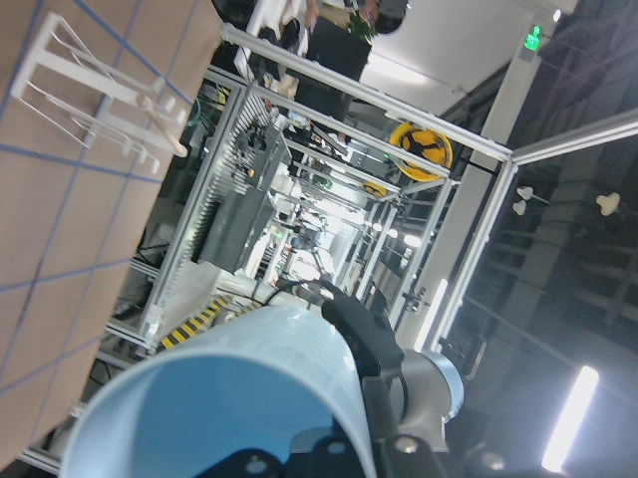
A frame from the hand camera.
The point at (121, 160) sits 1.03 m from the camera.
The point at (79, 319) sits 1.17 m from the camera.
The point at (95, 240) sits 1.07 m from the camera.
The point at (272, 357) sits 0.12 m from the camera.
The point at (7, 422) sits 1.01 m from the camera.
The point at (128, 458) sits 0.14 m from the camera.
